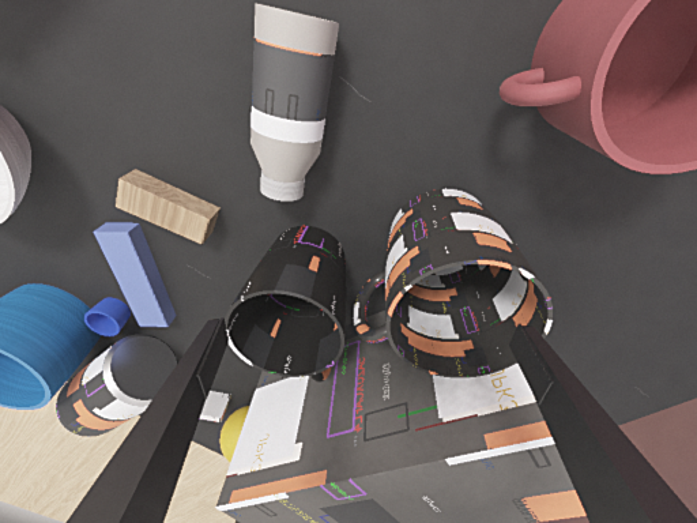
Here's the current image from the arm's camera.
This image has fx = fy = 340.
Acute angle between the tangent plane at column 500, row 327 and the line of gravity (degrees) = 1
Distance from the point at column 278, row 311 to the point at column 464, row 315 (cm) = 14.9
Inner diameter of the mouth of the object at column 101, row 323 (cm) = 2.9
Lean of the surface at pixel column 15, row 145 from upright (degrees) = 28
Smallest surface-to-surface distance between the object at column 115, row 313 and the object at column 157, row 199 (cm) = 12.6
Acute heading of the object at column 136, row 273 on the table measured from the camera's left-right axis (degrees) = 89
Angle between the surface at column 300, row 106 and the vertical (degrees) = 64
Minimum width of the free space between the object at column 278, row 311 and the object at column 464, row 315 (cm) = 0.6
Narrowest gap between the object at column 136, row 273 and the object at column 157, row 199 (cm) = 2.3
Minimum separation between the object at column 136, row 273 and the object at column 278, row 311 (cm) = 10.9
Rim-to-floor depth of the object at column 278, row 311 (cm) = 9.2
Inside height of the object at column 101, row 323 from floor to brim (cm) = 1.7
